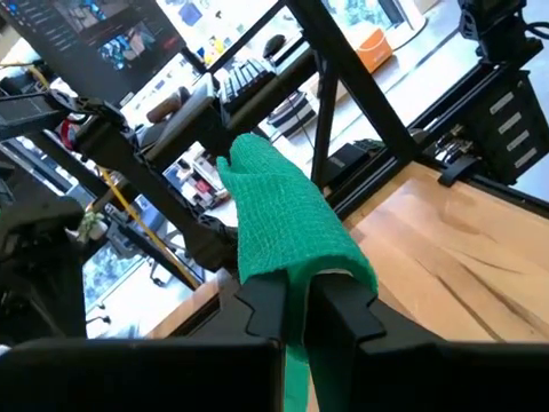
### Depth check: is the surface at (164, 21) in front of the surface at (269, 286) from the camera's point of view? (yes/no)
No.

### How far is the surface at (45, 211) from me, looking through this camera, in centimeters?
25.5 cm.

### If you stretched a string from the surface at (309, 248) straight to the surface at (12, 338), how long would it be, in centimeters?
31.8 cm.

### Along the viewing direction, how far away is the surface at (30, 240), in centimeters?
24.9 cm.

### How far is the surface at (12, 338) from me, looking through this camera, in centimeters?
29.2 cm.

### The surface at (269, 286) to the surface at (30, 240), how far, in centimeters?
24.0 cm.

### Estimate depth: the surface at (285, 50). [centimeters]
106.0 cm.

